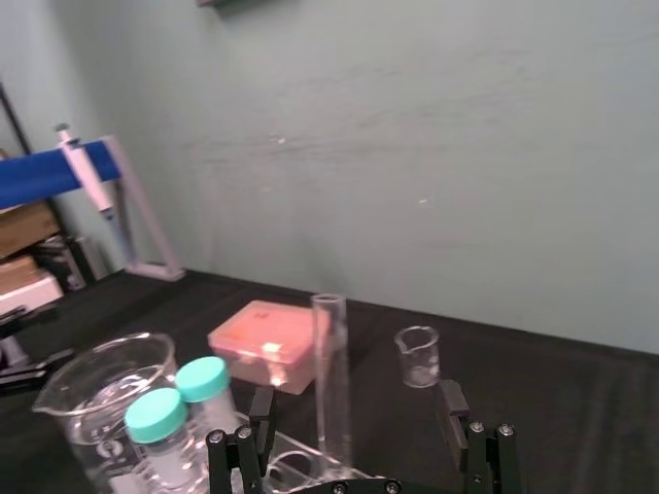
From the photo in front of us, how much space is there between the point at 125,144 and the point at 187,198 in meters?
0.291

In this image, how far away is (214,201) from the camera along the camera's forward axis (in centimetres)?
112.6

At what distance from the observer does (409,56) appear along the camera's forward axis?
0.674m

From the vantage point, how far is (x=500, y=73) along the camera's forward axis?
0.610 m

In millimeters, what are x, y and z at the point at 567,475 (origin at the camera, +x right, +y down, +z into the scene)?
(174, 166, 299)

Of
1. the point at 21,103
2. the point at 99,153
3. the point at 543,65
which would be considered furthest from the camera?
the point at 21,103

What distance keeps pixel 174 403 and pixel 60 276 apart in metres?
1.739

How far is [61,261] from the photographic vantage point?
1.608 meters

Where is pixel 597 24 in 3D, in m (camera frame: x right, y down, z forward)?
(0.345, -0.300, 0.526)

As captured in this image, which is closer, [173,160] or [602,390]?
[602,390]

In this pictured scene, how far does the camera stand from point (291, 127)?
0.869 metres

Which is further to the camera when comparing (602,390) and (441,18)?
(441,18)

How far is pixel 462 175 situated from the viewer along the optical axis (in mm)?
707

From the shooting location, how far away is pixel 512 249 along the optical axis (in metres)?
0.712

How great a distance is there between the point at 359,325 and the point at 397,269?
367 mm

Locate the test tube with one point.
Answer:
(330, 381)

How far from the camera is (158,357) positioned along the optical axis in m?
0.344

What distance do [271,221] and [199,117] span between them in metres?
0.319
